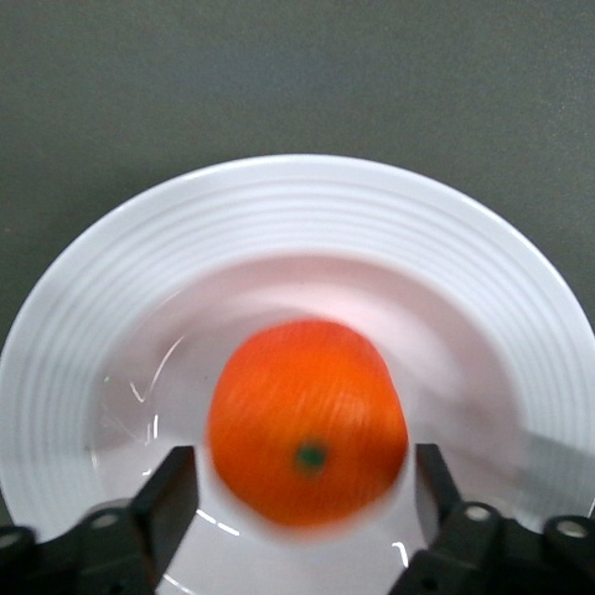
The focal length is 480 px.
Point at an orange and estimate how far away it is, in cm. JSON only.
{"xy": [306, 433], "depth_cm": 13.3}
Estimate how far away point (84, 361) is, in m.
0.161
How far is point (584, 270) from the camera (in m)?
0.192
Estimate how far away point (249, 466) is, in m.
0.135
